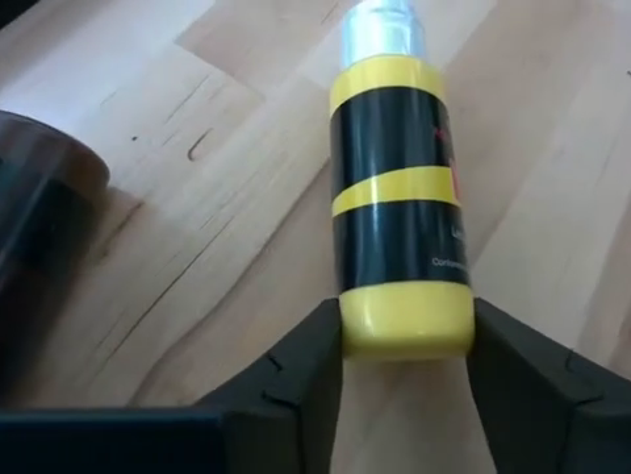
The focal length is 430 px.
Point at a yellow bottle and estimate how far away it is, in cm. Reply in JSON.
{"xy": [400, 198], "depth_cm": 9.6}
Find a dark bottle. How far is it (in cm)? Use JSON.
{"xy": [8, 210], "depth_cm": 9.7}
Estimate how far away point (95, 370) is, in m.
0.111
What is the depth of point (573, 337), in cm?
11.7
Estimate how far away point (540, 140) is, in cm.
14.0
